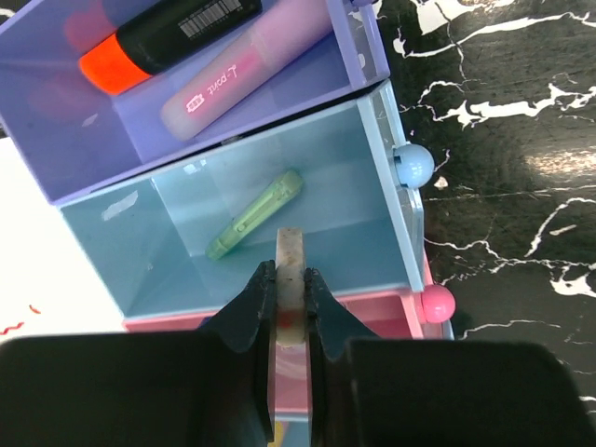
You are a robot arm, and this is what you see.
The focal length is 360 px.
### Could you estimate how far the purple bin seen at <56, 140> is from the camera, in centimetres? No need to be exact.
19 centimetres or so.

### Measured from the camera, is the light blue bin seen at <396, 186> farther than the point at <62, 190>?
No.

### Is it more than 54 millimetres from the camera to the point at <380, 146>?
Yes.

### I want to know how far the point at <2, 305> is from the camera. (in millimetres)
Roughly 239 millimetres.

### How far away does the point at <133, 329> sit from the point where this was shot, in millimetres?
Around 208 millimetres.

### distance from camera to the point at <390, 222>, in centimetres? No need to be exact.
Somewhere near 20 centimetres.

